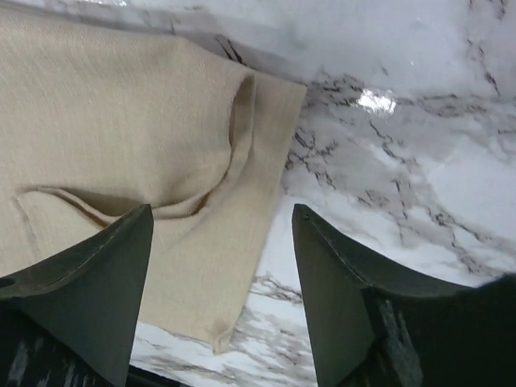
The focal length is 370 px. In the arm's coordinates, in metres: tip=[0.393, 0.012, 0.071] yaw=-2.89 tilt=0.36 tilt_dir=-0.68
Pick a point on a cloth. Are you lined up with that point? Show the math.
Cloth: pixel (71, 123)
Spot straight below the gripper: (244, 152)
Error right in the picture ≈ -0.103 m
Error up in the picture ≈ 0.003 m
Picture right, in the arm's axes = (cos(yaw), sin(yaw)) = (cos(-2.89), sin(-2.89)) = (-0.969, -0.249)
Picture up, in the arm's axes = (-sin(yaw), cos(yaw)) = (0.249, -0.969)
Move = error right × picture right + error up × picture up = -0.103 × (-0.969, -0.249) + 0.003 × (0.249, -0.969) = (0.101, 0.023) m
Target = tip + move = (0.393, 0.012) + (0.101, 0.023) = (0.494, 0.035) m
Distance to move = √(0.101² + 0.023²) = 0.104 m
Lined up (within 0.02 m)? 0.104 ≥ 0.02, so no
